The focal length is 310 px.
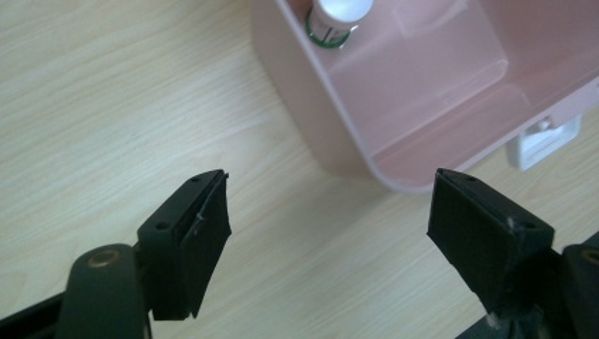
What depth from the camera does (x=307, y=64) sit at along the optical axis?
0.140 meters

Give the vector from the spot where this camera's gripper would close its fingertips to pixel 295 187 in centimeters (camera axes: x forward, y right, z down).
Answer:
(14.6, -1.3, 0.7)

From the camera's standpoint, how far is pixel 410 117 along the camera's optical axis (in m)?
0.274

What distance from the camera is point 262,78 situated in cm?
25.3

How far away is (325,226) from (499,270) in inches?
7.76

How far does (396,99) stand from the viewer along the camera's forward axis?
0.271 metres

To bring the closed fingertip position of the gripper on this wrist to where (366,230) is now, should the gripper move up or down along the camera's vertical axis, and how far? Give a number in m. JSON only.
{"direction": "down", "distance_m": 0.047}

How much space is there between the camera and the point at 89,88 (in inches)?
9.15

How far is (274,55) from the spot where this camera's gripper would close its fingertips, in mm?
121

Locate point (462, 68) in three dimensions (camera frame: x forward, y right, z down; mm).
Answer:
(281, 150, -93)

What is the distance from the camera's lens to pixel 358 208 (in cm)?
26.9

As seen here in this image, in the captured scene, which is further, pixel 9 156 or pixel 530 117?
pixel 9 156

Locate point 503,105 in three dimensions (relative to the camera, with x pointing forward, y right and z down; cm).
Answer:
(26.0, 17.4, -5.5)

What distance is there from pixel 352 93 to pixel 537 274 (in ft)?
0.709

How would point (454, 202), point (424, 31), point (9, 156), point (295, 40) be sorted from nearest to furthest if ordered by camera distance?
point (454, 202) < point (295, 40) < point (9, 156) < point (424, 31)

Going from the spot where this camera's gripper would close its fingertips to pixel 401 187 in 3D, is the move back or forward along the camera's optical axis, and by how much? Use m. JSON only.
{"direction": "forward", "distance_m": 0.024}

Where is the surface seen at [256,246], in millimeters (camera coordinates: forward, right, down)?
(256, -36, 64)

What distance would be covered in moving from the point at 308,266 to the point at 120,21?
24.7 centimetres

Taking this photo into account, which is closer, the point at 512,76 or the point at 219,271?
the point at 219,271

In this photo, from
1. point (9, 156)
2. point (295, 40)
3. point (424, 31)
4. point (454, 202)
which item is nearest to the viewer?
point (454, 202)

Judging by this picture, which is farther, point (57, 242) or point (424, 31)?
point (424, 31)

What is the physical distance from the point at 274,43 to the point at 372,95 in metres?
0.118

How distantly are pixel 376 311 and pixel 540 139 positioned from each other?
19.0cm

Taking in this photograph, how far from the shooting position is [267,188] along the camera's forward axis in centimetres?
25.6

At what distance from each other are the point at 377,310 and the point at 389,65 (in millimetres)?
218

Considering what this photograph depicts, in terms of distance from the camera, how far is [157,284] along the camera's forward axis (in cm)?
6.9

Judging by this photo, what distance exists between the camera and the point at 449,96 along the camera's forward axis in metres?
0.280
